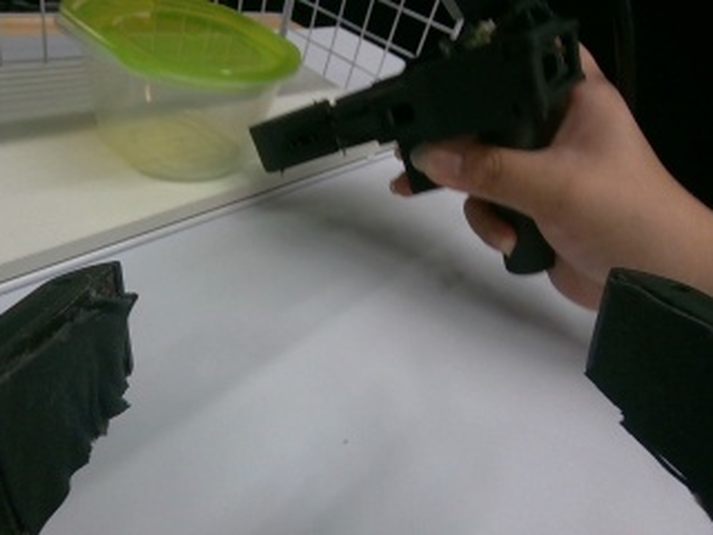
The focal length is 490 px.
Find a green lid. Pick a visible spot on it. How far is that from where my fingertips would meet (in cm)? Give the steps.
Where the fingertips would meet: at (355, 299), depth: about 11.4 cm
Green lid: at (183, 41), depth: about 25.2 cm
Forward = object depth - fingertip depth = 25.2 - 11.4 = 13.8 cm
Right of the fingertips: about -7.8 cm
Down from the fingertips: about -12.6 cm
Total distance = sqrt(forward^2 + right^2 + down^2) = sqrt(13.8^2 + (-7.8)^2 + (-12.6)^2) = 20.2 cm
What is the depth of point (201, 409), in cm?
17.1
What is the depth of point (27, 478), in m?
0.062
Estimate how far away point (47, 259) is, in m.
0.190
